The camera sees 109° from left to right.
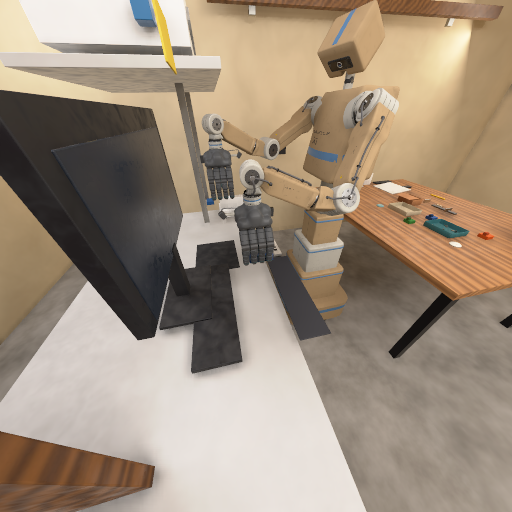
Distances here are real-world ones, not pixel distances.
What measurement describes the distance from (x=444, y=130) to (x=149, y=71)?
10.998 feet

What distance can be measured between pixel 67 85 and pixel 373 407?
3126 mm

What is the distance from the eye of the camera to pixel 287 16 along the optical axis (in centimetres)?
146.3

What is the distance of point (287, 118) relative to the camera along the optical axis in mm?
1874

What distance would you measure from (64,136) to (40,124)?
3.2 cm

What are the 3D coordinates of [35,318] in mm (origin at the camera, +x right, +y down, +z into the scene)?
(-1914, 542, 1583)

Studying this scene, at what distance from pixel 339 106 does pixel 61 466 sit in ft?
3.911

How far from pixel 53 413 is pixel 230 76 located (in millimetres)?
2302

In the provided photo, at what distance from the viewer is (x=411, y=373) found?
1.189 meters

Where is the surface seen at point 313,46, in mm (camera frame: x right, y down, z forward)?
(504, -1835, 1598)

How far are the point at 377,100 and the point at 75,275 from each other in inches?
112.80

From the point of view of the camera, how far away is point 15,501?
208 millimetres

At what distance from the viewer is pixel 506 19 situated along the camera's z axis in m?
1.768

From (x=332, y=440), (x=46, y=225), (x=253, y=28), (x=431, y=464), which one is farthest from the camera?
(x=253, y=28)

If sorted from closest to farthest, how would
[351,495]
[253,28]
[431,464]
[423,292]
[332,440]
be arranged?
[351,495] → [332,440] → [431,464] → [253,28] → [423,292]

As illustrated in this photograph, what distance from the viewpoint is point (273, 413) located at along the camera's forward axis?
1.523 feet

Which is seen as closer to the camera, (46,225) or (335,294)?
(46,225)

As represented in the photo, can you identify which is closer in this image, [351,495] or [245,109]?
[351,495]

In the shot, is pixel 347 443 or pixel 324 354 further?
pixel 324 354

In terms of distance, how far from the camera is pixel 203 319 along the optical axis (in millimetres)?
649

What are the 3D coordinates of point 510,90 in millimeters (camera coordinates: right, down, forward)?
(2998, -1949, 2148)

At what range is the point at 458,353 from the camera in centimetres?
128.0

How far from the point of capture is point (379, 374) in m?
1.189
